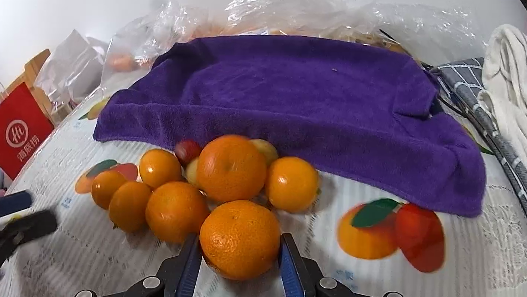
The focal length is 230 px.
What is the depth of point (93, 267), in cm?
13.6
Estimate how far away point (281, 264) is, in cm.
10.5
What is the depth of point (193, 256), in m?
0.096
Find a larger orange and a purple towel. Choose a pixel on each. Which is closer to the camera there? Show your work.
Larger orange: pixel (240, 235), depth ≈ 9.8 cm
Purple towel: pixel (346, 107), depth ≈ 19.8 cm
Depths: 9.8 < 19.8
Closer to the camera: larger orange
